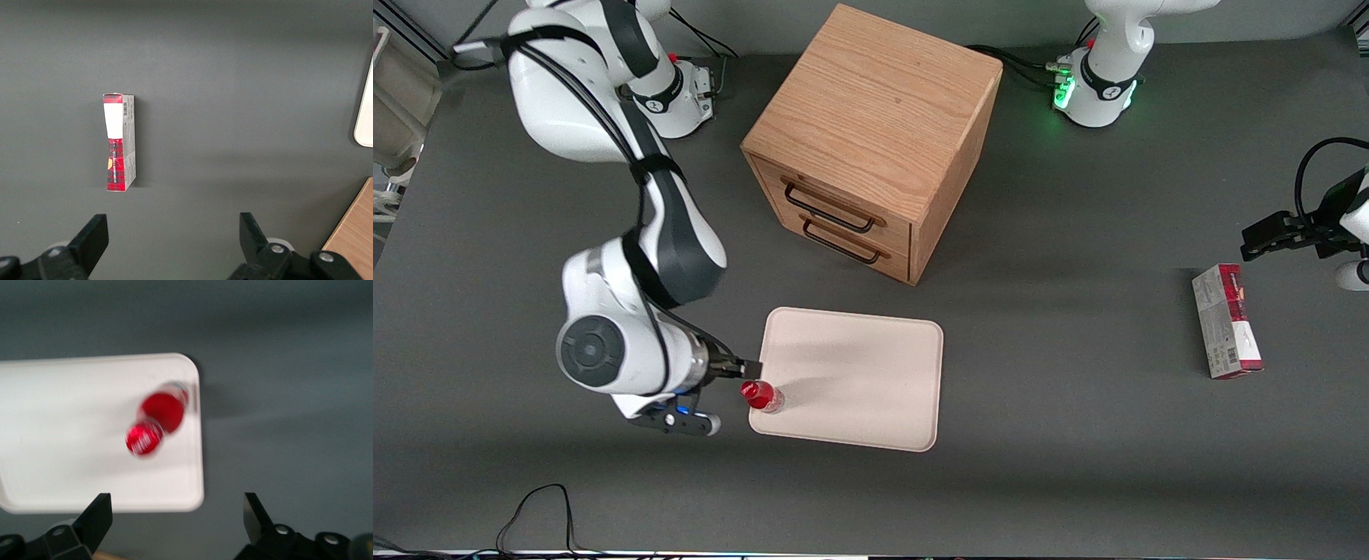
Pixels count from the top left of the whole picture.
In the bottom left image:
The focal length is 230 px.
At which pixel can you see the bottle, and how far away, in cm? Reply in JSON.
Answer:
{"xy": [157, 423], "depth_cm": 19.8}

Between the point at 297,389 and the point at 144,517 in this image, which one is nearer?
the point at 297,389

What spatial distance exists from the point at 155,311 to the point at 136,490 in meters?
0.292

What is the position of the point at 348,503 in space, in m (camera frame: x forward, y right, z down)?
(0.394, 0.282, 0.148)

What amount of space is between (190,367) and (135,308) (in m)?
0.113

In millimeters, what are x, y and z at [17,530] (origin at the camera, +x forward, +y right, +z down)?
(436, -335, 216)

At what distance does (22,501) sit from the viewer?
0.411 metres

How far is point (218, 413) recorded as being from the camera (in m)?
0.353

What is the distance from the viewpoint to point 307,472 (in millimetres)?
379

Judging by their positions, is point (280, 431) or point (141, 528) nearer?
point (280, 431)

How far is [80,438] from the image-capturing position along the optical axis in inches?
14.59

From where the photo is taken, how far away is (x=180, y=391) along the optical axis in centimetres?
30.3

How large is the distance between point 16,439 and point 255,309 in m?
0.432

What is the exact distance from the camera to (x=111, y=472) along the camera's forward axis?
386mm

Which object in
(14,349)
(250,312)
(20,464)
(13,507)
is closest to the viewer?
(250,312)

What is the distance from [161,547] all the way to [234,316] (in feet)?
1.413

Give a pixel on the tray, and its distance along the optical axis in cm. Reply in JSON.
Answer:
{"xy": [70, 426], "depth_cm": 36.5}

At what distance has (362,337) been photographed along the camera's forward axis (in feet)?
1.036

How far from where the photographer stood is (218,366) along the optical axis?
1.091 feet
